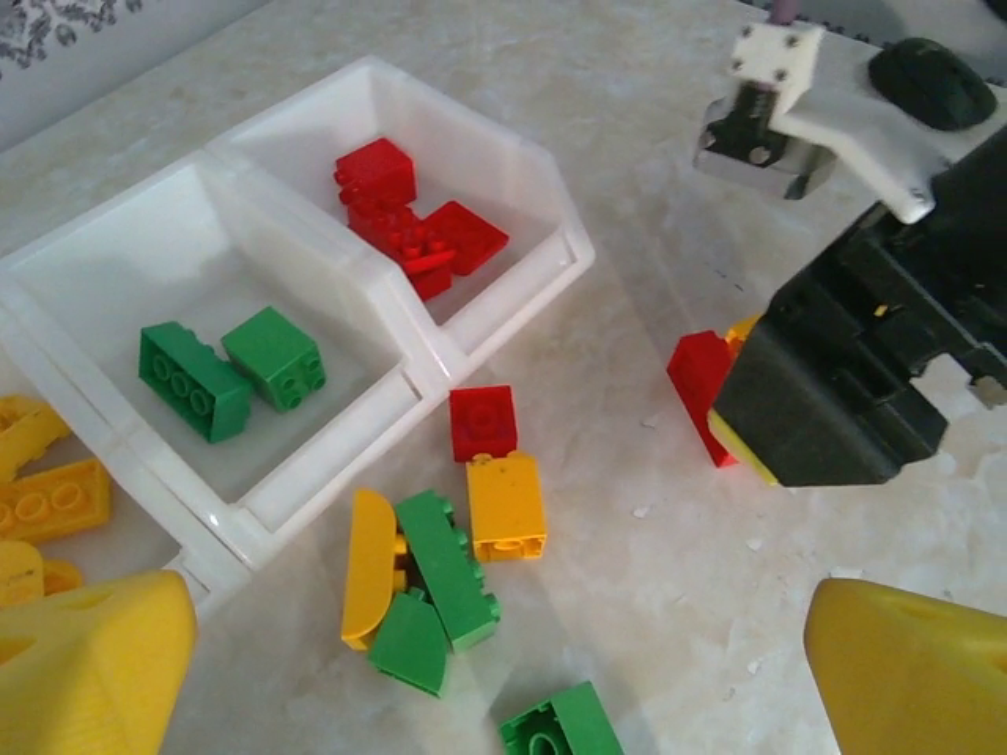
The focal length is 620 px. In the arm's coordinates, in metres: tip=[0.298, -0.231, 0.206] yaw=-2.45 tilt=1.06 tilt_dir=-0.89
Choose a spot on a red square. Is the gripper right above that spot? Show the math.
Red square: pixel (480, 422)
Where the gripper would land: (488, 733)
Gap right in the image ≈ -0.005 m
Gap up in the image ≈ 0.134 m
Image right, in the arm's axes = (cos(yaw), sin(yaw)) = (cos(-2.45), sin(-2.45)) = (-0.770, -0.638)
Image up, in the arm's axes = (-sin(yaw), cos(yaw)) = (0.638, -0.770)
Move = gap right × image right + gap up × image up = -0.005 × (-0.770, -0.638) + 0.134 × (0.638, -0.770) = (0.089, -0.100) m
Target = tip + move = (0.298, -0.231) + (0.089, -0.100) = (0.387, -0.331) m
Distance to move = √(0.089² + (-0.100)²) = 0.134 m
Lined up (within 0.02 m)? 0.134 ≥ 0.02, so no
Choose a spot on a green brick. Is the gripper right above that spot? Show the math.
Green brick: pixel (559, 733)
Where the gripper would land: (488, 733)
Gap right in the image ≈ 0.027 m
Gap up in the image ≈ -0.002 m
Image right, in the arm's axes = (cos(yaw), sin(yaw)) = (cos(-2.45), sin(-2.45)) = (-0.770, -0.638)
Image up, in the arm's axes = (-sin(yaw), cos(yaw)) = (0.638, -0.770)
Move = gap right × image right + gap up × image up = 0.027 × (-0.770, -0.638) + (-0.002) × (0.638, -0.770) = (-0.022, -0.016) m
Target = tip + move = (0.298, -0.231) + (-0.022, -0.016) = (0.276, -0.247) m
Distance to move = √((-0.022)² + (-0.016)²) = 0.027 m
Lined up (within 0.02 m)? 0.027 ≥ 0.02, so no
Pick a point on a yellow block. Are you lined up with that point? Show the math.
Yellow block: pixel (507, 504)
Where the gripper would land: (488, 733)
Gap right in the image ≈ 0.008 m
Gap up in the image ≈ 0.086 m
Image right, in the arm's axes = (cos(yaw), sin(yaw)) = (cos(-2.45), sin(-2.45)) = (-0.770, -0.638)
Image up, in the arm's axes = (-sin(yaw), cos(yaw)) = (0.638, -0.770)
Move = gap right × image right + gap up × image up = 0.008 × (-0.770, -0.638) + 0.086 × (0.638, -0.770) = (0.049, -0.071) m
Target = tip + move = (0.298, -0.231) + (0.049, -0.071) = (0.347, -0.302) m
Distance to move = √(0.049² + (-0.071)²) = 0.086 m
Lined up (within 0.02 m)? 0.086 ≥ 0.02, so no
